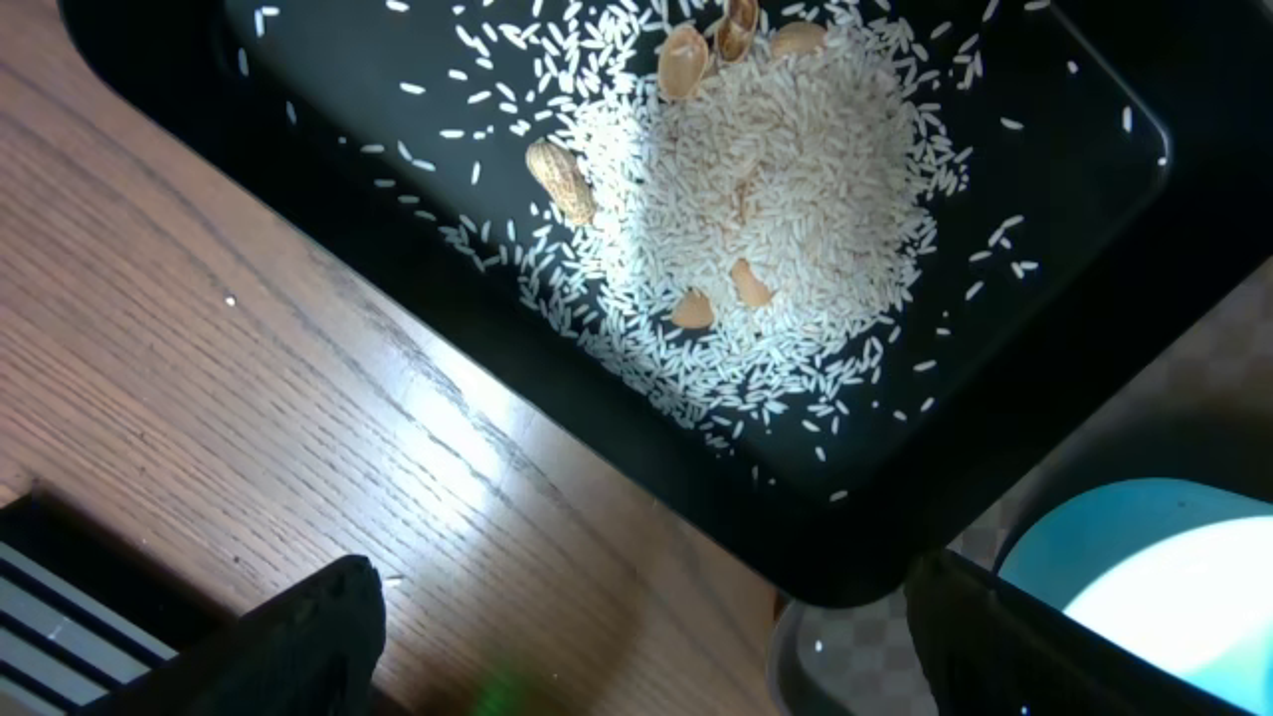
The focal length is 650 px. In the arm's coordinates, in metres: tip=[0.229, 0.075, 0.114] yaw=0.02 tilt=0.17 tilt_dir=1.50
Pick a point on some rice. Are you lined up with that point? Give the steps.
Rice: at (776, 221)
Going straight down, the gripper lands at: (633, 356)
Offset right in the image ≈ 0.042 m
Offset up in the image ≈ 0.045 m
Image right, in the arm's axes = (cos(yaw), sin(yaw)) = (cos(0.02), sin(0.02)) = (1.000, 0.020)
Image up, in the arm's axes = (-sin(yaw), cos(yaw)) = (-0.020, 1.000)
Move = offset right * image right + offset up * image up = 0.042 * (1.000, 0.020) + 0.045 * (-0.020, 1.000) = (0.041, 0.046) m
New position = tip + move = (0.229, 0.075) + (0.041, 0.046) = (0.270, 0.121) m
Distance to move = sqrt(0.041^2 + 0.046^2) = 0.062 m
Lined up (within 0.02 m)? 0.062 >= 0.02, so no
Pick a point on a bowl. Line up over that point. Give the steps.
Bowl: at (1164, 585)
Going straight down, the gripper lands at: (633, 356)
Offset right in the image ≈ 0.195 m
Offset up in the image ≈ -0.084 m
Image right, in the arm's axes = (cos(yaw), sin(yaw)) = (cos(0.02), sin(0.02)) = (1.000, 0.020)
Image up, in the arm's axes = (-sin(yaw), cos(yaw)) = (-0.020, 1.000)
Move = offset right * image right + offset up * image up = 0.195 * (1.000, 0.020) + (-0.084) * (-0.020, 1.000) = (0.197, -0.080) m
New position = tip + move = (0.229, 0.075) + (0.197, -0.080) = (0.426, -0.005) m
Distance to move = sqrt(0.197^2 + (-0.080)^2) = 0.213 m
Lined up to begin with (within 0.02 m)? 0.213 >= 0.02, so no
